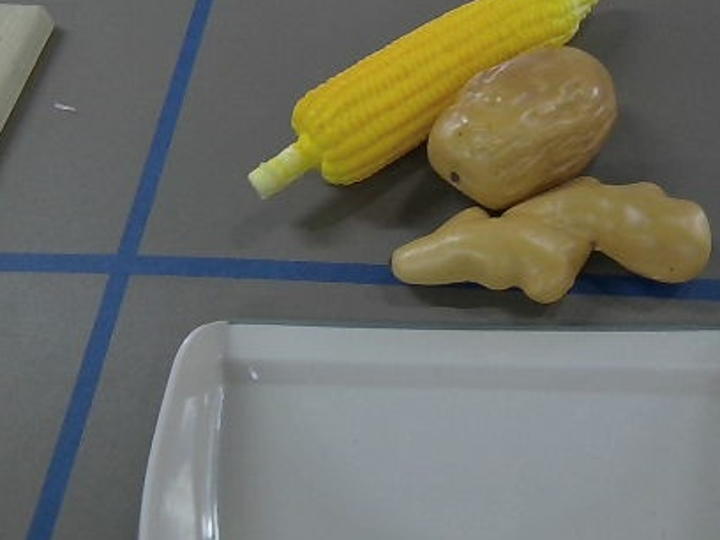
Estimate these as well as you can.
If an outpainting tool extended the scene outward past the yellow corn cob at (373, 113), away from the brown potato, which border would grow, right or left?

left

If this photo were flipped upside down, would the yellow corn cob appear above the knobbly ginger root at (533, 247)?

no

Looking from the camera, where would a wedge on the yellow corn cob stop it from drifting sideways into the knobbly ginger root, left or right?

right

